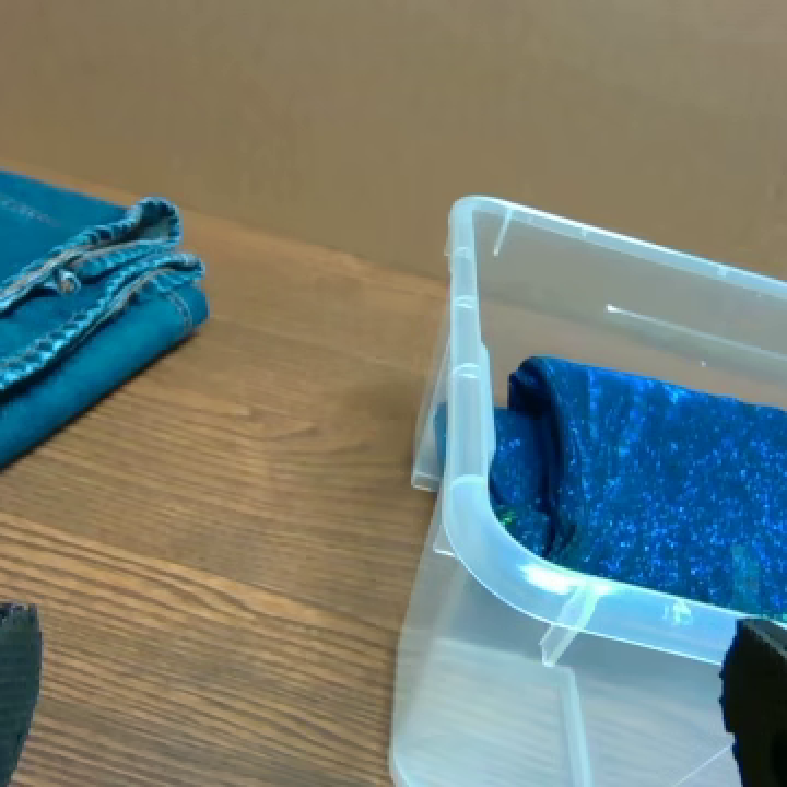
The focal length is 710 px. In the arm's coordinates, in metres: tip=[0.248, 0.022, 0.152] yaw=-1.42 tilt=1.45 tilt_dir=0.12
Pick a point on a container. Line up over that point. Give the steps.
Container: pixel (558, 685)
Where the gripper would land: below the image
Error right in the image ≈ 0.067 m
Error up in the image ≈ 0.051 m
Image right, in the arm's axes = (cos(yaw), sin(yaw)) = (cos(-1.42), sin(-1.42)) = (0.150, -0.989)
Image up, in the arm's axes = (-sin(yaw), cos(yaw)) = (0.989, 0.150)
Move = error right × image right + error up × image up = 0.067 × (0.150, -0.989) + 0.051 × (0.989, 0.150) = (0.060, -0.059) m
Goal = tip + move = (0.248, 0.022) + (0.060, -0.059) = (0.308, -0.037) m
Length of the move = √(0.060² + (-0.059)²) = 0.084 m
Already lined up (within 0.02 m)? 0.084 ≥ 0.02, so no
